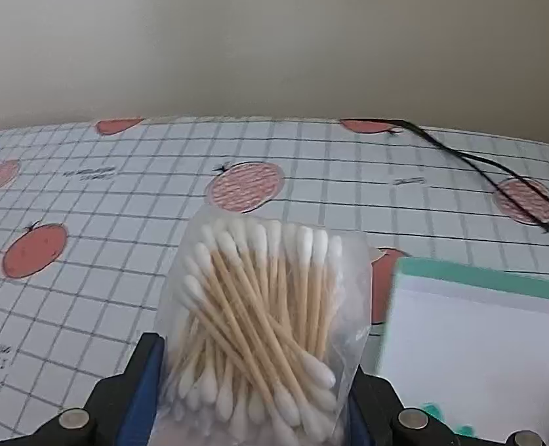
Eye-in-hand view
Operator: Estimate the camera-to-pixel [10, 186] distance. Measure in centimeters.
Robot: 39.5 centimetres.
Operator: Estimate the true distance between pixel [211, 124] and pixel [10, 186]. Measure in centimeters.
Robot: 24.7 centimetres.
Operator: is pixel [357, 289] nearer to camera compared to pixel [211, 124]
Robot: Yes.
